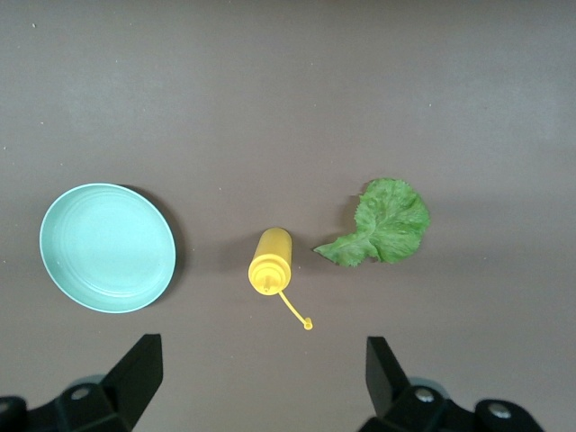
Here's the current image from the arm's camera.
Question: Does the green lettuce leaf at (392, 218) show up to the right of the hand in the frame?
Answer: Yes

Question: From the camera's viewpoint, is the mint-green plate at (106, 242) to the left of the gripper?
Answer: Yes

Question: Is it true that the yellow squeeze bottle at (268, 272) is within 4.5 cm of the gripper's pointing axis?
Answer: Yes

